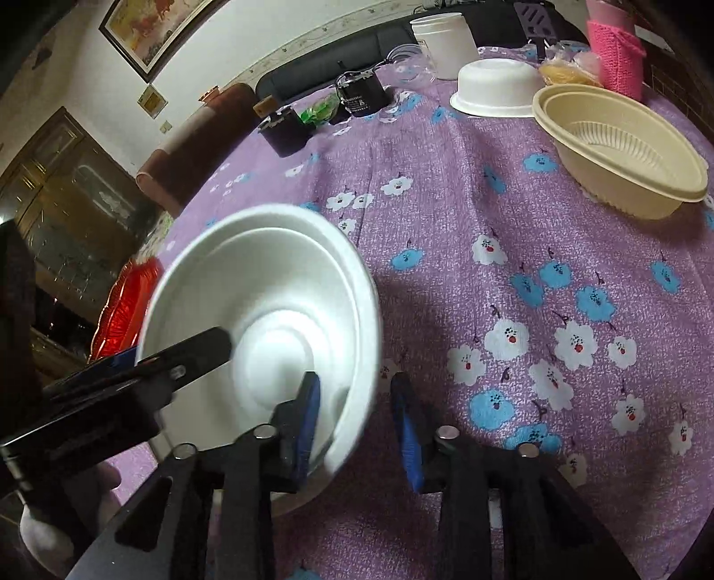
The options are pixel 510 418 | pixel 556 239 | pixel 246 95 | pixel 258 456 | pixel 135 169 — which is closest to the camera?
pixel 258 456

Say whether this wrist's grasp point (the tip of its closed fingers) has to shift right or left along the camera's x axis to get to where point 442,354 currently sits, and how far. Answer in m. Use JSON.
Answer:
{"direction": "right", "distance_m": 0.041}

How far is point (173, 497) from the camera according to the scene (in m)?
0.044

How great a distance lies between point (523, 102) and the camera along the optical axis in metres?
0.169

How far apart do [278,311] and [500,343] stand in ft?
0.383

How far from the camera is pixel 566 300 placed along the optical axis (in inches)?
4.14

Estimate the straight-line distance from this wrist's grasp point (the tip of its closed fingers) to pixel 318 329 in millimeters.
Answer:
34

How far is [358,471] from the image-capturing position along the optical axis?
0.366 ft

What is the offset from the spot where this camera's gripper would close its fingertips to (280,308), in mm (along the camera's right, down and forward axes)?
(-43, -36, 23)

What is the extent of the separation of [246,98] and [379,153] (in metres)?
1.748

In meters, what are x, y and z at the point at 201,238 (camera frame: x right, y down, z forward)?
(-0.088, -0.040, 0.138)

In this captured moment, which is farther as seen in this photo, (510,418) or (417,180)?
(417,180)

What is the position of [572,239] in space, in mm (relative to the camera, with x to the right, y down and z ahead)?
(124, -39, 115)

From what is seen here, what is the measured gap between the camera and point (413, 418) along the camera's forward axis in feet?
0.270

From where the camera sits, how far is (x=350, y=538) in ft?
0.308

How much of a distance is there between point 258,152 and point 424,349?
46.2cm

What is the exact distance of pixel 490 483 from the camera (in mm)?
61

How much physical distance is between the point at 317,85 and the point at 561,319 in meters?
1.547

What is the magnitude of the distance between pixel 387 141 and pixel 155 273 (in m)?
0.273

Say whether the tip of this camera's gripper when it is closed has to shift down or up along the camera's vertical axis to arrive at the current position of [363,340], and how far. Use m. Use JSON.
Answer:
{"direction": "up", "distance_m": 0.026}

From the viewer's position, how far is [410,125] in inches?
9.08

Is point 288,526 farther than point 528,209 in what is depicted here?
No

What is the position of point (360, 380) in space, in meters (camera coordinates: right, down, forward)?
(0.002, 0.023, 0.083)

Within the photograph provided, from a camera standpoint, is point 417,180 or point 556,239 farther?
point 417,180

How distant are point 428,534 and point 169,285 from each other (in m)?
0.188

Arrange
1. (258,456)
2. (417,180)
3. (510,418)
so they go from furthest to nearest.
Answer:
(417,180) → (510,418) → (258,456)

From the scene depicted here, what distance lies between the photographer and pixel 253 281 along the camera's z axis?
0.497 feet
